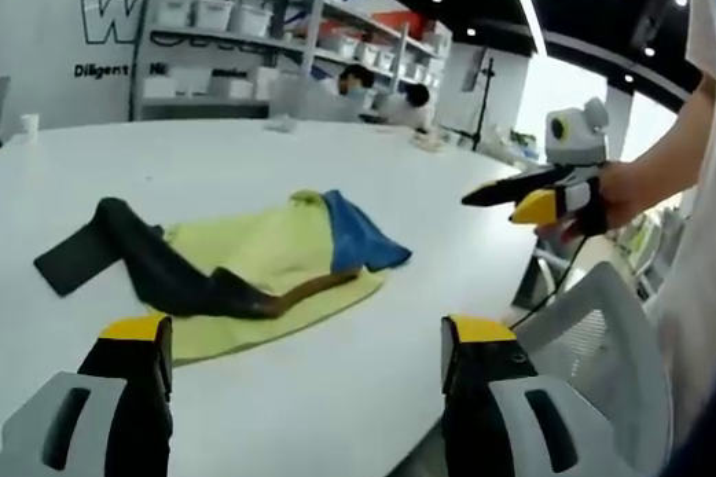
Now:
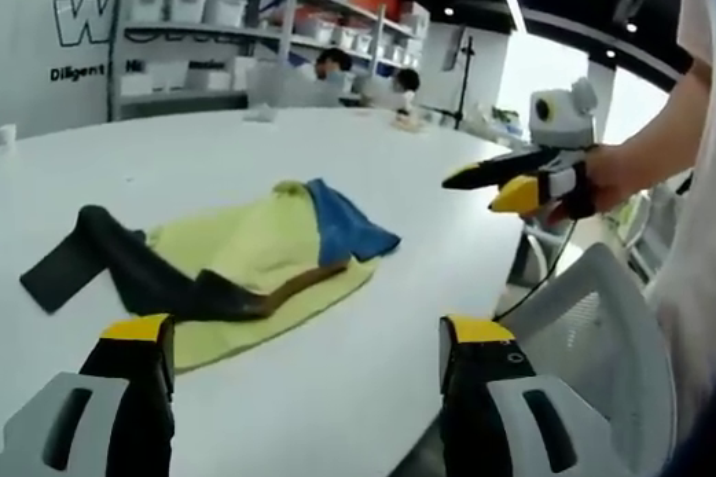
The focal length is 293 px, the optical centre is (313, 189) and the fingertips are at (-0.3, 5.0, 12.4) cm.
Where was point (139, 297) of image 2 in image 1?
[153, 289]
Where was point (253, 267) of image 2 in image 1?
[267, 269]
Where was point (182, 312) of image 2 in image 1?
[193, 306]
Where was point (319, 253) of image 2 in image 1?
[332, 260]
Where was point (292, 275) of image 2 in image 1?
[304, 280]
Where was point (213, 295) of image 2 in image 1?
[225, 293]
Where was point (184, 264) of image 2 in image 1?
[200, 261]
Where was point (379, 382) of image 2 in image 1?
[383, 387]
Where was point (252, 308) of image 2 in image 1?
[262, 307]
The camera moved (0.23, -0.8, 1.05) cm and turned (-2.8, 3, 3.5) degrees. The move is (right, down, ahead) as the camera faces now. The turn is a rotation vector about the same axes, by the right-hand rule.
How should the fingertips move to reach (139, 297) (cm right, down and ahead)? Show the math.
Match in image 1: (153, 289)
Lens distortion: too large to triangulate
Estimated depth ≈ 24.4 cm
Right of the camera ≈ -17.7 cm
Down from the camera ≈ 11.0 cm
From the fingertips = (right, down, depth) − fingertips = (-17.7, 11.0, 24.4) − (-0.3, 5.0, 12.4) = (-17.4, 6.0, 12.0) cm
If I closed now, would that point be between the fingertips? no
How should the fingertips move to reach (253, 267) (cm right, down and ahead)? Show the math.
Match in image 1: (267, 269)
Lens distortion: small
With the camera's turn undone = (267, 269) rotated by (2.8, -3, -3.5) degrees = (256, 258)
Shift in y = 258 − 267 = -9 px, too small to triangulate
Estimated depth ≈ 32.7 cm
Right of the camera ≈ -7.0 cm
Down from the camera ≈ 9.0 cm
From the fingertips = (right, down, depth) − fingertips = (-7.0, 9.0, 32.7) − (-0.3, 5.0, 12.4) = (-6.7, 4.0, 20.3) cm
If I closed now, would that point be between the fingertips? no
